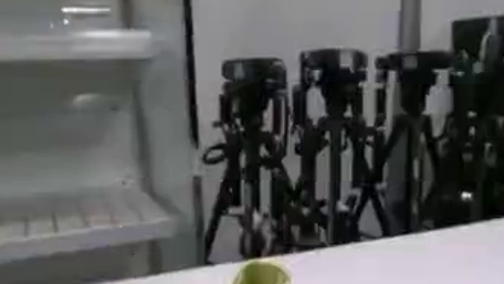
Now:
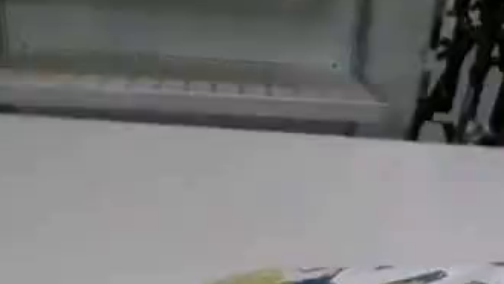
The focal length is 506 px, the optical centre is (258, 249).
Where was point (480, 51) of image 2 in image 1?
[248, 152]
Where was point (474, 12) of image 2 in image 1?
[237, 120]
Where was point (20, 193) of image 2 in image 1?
out of view
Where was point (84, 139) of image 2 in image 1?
out of view
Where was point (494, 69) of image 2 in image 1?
[263, 166]
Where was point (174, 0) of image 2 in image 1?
out of view
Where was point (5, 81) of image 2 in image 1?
out of view
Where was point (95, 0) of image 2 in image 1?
out of view
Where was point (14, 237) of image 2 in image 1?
out of view
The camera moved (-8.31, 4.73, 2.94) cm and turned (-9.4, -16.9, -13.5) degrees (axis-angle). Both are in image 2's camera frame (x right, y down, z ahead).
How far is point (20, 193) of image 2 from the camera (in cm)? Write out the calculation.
In image 1: out of view, so can't triangulate
Depth: about 38.5 cm
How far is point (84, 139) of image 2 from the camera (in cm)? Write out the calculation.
In image 1: out of view, so can't triangulate
Depth: about 51.0 cm
